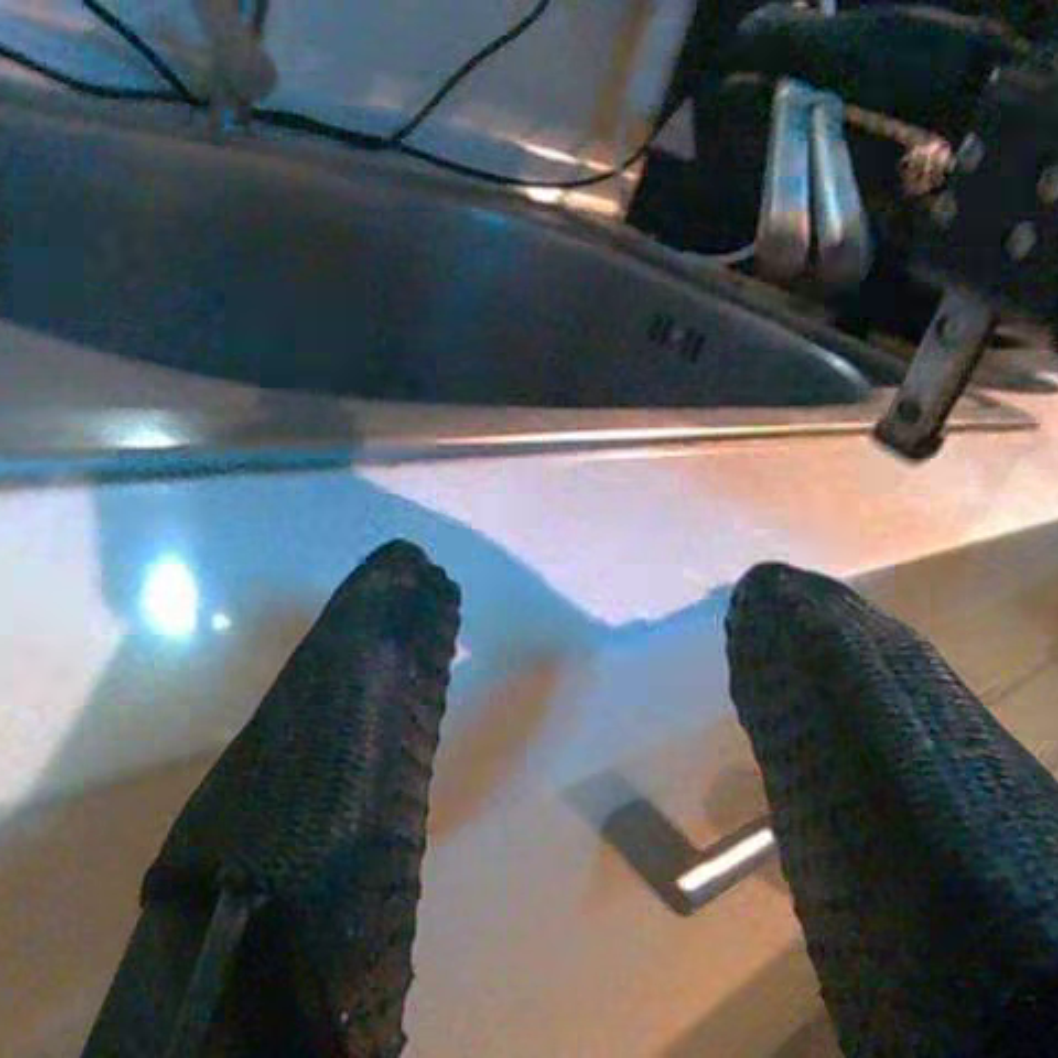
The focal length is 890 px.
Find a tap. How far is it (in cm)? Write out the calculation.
Pixel: (245, 71)
Edges: (213, 64), (270, 56)
Span in the image = sqrt((270 - 213)^2 + (64 - 56)^2) = 58 px
Physical span ≈ 3.4 cm
Depth = focal length * physical span / span in the image = 890 * 3.4 / 58 = 52.2 cm
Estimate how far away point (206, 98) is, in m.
0.56
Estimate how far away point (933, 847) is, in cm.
6.0
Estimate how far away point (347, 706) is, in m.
0.07
